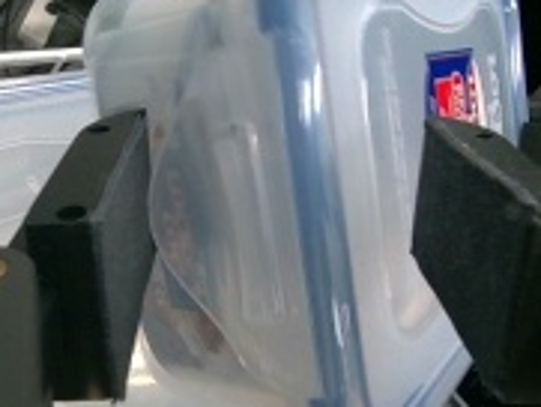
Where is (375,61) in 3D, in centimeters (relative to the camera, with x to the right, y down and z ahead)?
(1.9, -2.7, 12.1)

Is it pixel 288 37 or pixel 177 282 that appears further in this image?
pixel 177 282

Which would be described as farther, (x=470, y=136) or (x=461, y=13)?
(x=461, y=13)

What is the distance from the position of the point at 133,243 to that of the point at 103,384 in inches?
0.88

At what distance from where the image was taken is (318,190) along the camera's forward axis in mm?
103

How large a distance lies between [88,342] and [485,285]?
0.055 meters

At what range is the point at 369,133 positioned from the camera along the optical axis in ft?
0.390

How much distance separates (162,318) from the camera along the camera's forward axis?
0.137 meters

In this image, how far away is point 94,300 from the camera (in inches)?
3.26

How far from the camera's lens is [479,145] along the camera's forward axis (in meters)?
0.101

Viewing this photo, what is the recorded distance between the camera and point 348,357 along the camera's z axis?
11.5 centimetres

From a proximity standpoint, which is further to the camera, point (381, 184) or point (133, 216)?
point (381, 184)

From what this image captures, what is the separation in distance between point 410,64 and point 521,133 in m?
0.058

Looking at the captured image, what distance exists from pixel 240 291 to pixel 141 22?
57mm

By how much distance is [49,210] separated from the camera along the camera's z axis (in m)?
0.084

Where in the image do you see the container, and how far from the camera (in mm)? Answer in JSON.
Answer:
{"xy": [327, 124], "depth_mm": 102}

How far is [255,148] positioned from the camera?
0.352ft

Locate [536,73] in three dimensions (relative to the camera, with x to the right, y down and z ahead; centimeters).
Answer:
(49.2, -24.2, 121.6)
